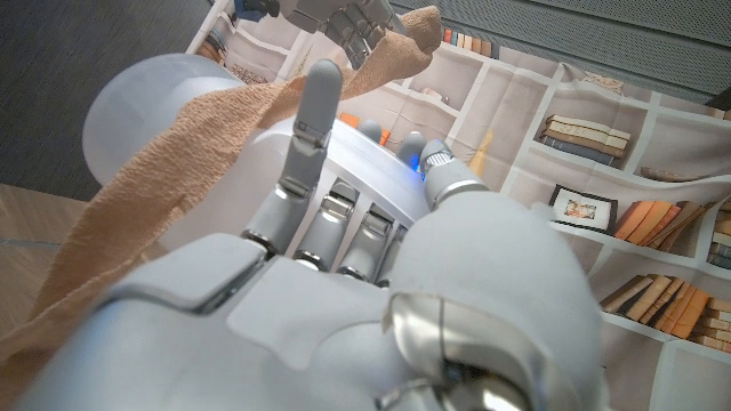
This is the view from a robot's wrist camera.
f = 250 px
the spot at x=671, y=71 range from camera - 1088 mm.
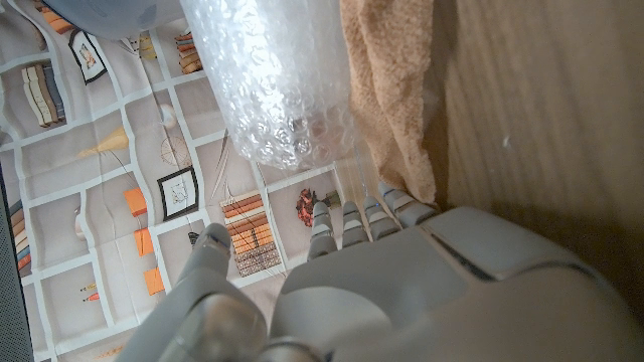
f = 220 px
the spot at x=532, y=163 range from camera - 71 mm.
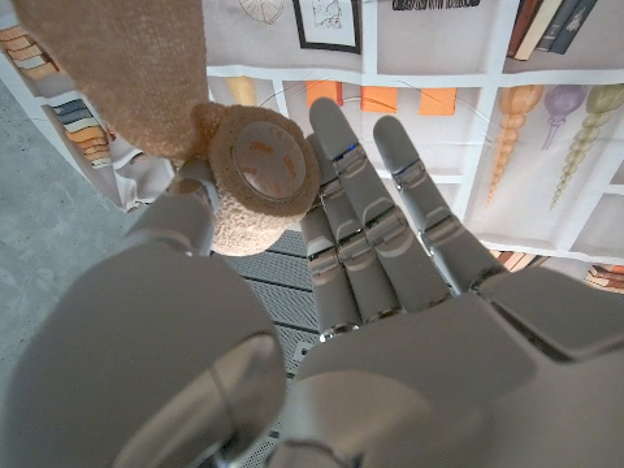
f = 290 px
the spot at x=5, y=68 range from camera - 750 mm.
